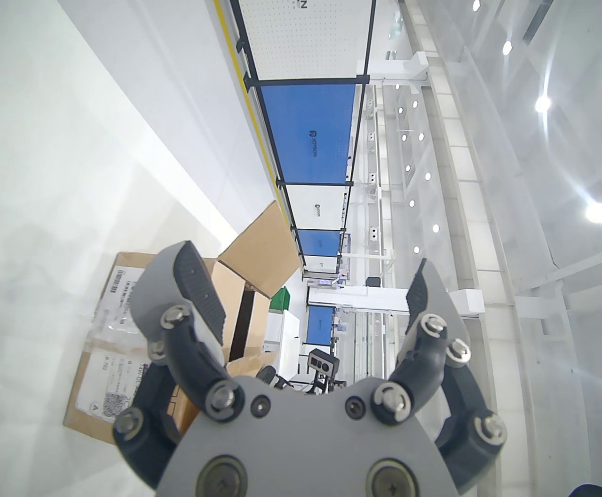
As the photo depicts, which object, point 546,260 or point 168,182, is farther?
point 546,260

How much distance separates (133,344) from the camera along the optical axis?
0.901 feet

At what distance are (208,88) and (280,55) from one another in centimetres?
81.7

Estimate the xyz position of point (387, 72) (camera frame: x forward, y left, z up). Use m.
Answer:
(6.600, -2.443, 5.363)

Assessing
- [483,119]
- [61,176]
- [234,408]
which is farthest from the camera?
[483,119]

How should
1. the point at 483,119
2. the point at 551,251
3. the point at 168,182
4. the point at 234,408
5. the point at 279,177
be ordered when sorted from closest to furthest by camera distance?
the point at 234,408 → the point at 168,182 → the point at 279,177 → the point at 551,251 → the point at 483,119

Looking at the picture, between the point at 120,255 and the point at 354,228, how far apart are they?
7319mm

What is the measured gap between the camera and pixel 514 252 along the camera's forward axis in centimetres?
488.8

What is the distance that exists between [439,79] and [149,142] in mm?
9193

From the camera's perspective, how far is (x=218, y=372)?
6.9 cm

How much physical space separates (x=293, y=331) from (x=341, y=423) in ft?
7.322

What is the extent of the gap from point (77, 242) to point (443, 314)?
1.289 ft

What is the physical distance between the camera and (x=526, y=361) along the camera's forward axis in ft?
13.952

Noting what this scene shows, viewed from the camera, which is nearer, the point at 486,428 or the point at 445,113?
the point at 486,428

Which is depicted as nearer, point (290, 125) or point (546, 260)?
point (290, 125)

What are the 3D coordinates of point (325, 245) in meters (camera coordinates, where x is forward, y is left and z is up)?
(5.166, -0.433, 0.065)

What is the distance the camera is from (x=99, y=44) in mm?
779

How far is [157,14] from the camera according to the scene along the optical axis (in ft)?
3.380

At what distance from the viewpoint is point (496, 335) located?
15.215 feet

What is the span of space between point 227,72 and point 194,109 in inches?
26.24

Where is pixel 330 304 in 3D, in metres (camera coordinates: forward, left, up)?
(6.808, -0.728, -1.695)

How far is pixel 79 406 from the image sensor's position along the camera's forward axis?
0.258 metres

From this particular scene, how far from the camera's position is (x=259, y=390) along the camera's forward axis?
0.060 meters
